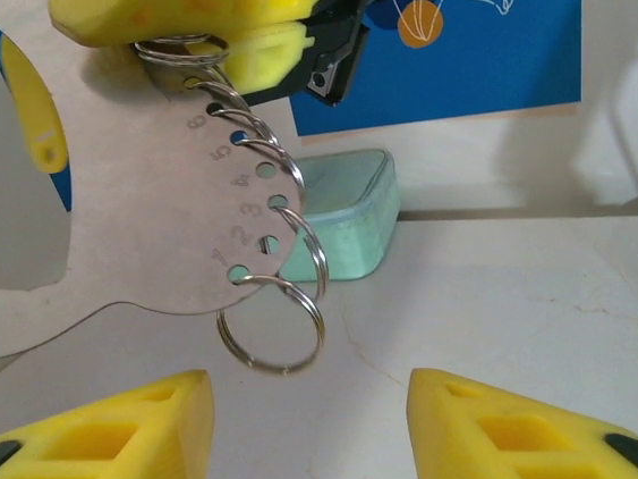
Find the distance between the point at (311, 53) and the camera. 5.2 inches
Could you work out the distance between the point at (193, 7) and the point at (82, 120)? 1.4 inches
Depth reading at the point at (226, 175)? 3.7 inches
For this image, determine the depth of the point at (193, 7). 3.8 inches
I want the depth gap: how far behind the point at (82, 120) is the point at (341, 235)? 16.6 inches
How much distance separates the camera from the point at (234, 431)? 14.5 inches
